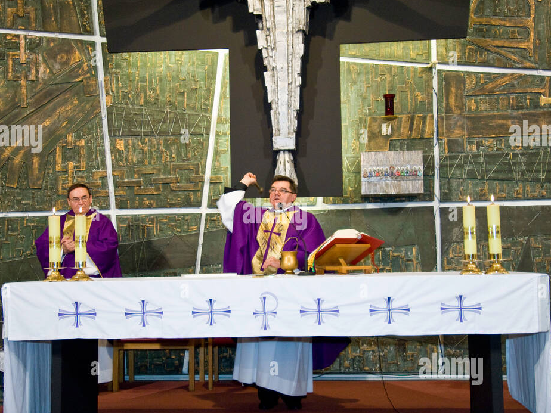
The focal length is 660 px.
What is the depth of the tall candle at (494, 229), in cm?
427.7
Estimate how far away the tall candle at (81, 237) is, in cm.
441.8
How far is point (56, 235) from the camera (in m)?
4.53
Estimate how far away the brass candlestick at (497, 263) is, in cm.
429.3
